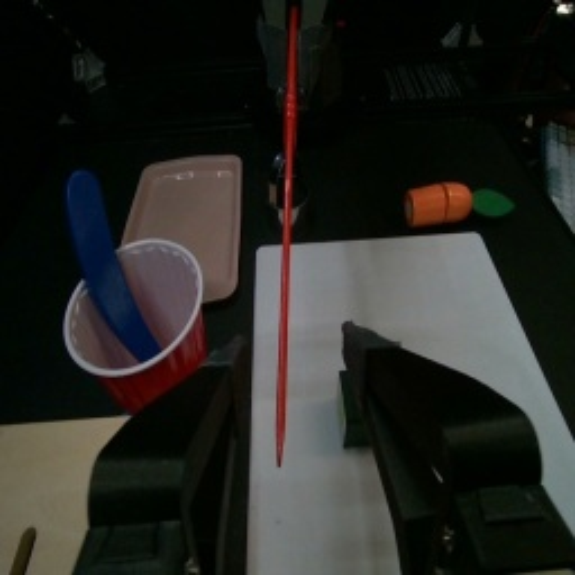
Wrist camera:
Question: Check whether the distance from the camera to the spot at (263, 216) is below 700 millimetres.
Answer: yes

